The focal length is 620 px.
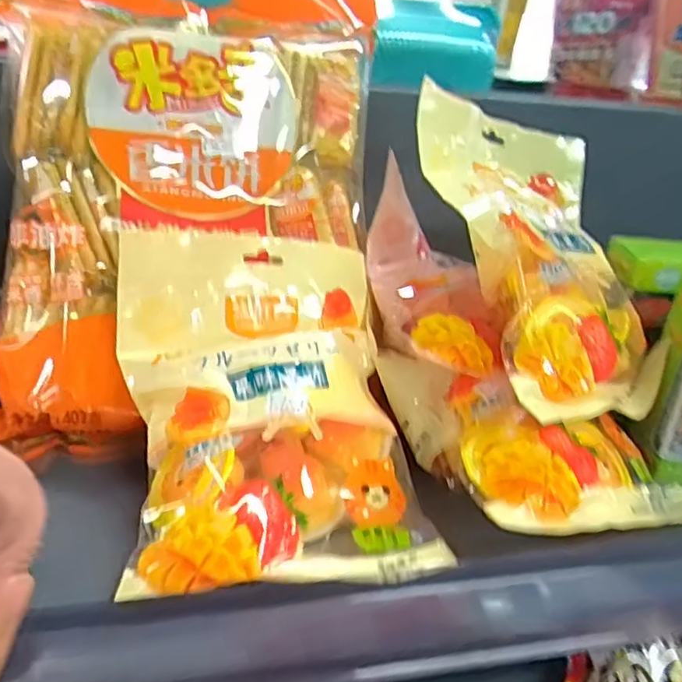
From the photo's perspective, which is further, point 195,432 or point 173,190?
point 173,190

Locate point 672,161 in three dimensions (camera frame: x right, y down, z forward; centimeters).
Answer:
(65.0, -35.2, 121.9)

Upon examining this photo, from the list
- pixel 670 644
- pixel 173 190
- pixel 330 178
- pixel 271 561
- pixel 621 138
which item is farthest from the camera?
pixel 621 138

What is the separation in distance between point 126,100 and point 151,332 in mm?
147

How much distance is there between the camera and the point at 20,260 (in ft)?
1.171

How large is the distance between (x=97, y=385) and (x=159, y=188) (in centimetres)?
12.4

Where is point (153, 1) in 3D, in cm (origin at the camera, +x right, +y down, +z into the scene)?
(-12.9, -23.3, 42.7)

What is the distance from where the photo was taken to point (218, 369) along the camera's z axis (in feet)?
1.078

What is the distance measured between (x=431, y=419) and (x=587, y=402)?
9.0 centimetres

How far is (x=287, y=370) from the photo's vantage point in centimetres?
33.1

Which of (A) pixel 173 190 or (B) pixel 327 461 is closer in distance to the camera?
(B) pixel 327 461

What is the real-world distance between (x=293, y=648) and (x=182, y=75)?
375 millimetres

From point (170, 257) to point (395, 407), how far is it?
0.529ft

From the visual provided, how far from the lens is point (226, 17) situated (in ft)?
1.435

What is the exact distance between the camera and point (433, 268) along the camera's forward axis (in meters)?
0.432

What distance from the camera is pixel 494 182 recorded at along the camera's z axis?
1.407 ft

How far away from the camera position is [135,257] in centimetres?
33.7

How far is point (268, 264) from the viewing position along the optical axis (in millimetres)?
371

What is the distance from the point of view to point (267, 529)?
0.931 feet

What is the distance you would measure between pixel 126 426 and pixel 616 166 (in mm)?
1317

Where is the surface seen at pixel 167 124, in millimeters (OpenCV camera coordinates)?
(-107, -134, 383)

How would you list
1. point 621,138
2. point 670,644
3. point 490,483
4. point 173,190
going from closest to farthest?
point 490,483, point 173,190, point 670,644, point 621,138

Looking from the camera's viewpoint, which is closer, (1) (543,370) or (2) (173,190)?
(1) (543,370)
